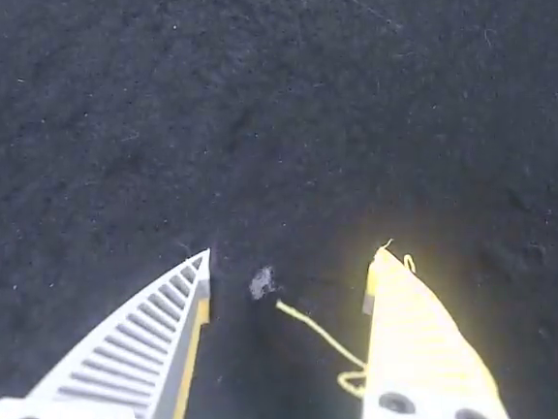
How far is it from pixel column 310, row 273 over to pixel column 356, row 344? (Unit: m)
The distance is about 0.033 m.
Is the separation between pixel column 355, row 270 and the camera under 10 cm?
no
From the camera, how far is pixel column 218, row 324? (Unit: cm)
About 16.8 cm.
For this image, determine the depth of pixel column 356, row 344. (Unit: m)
The camera is 0.179 m from pixel column 356, row 344.
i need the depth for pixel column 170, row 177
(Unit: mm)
Roughly 180 mm.
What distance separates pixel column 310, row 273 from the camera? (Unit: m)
The camera is 0.183 m from pixel column 310, row 273.
